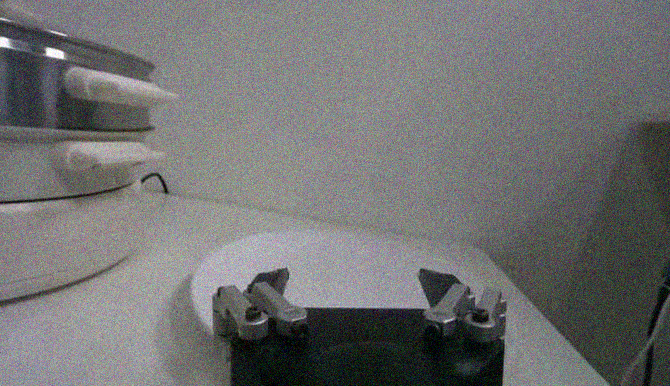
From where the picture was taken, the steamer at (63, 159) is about 10.5 inches away.
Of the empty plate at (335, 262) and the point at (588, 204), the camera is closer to the empty plate at (335, 262).
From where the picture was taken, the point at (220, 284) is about 12.9 inches away.
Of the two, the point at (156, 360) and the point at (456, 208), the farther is the point at (456, 208).
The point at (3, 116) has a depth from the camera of 9.5 inches.
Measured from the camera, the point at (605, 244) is 25.4 inches away.
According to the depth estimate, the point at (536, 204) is 25.2 inches from the camera.
